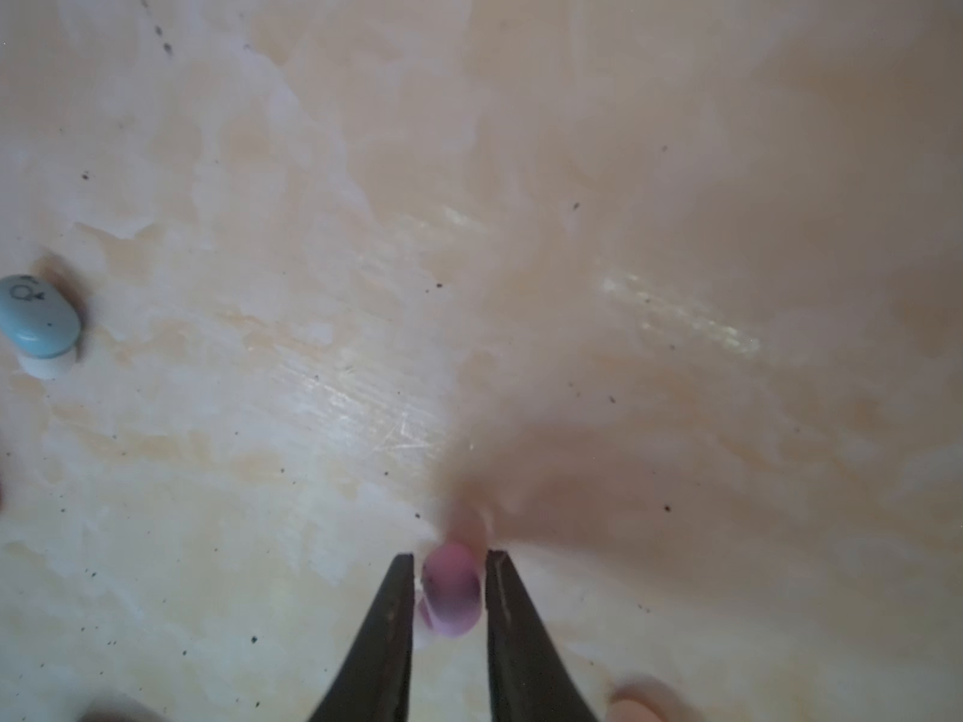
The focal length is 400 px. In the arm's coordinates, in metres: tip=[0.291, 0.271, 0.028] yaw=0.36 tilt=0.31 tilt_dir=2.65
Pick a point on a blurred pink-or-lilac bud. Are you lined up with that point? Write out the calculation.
Blurred pink-or-lilac bud: pixel (450, 590)
Going straight down, the gripper lands at: (449, 573)
Error right in the picture ~ 0.000 m
Error up in the picture ~ -0.002 m
Picture right, in the arm's axes = (cos(yaw), sin(yaw)) = (cos(0.36), sin(0.36)) = (0.936, 0.352)
Picture up, in the arm's axes = (-sin(yaw), cos(yaw)) = (-0.352, 0.936)
Move = error right * picture right + error up * picture up = 0.000 * (0.936, 0.352) + (-0.002) * (-0.352, 0.936) = (0.001, -0.002) m
Goal = tip + move = (0.291, 0.271) + (0.001, -0.002) = (0.292, 0.269) m
Distance to move = sqrt(0.001**2 + (-0.002)**2) = 0.002 m
Lined up (within 0.02 m)? 0.002 < 0.02, so yes
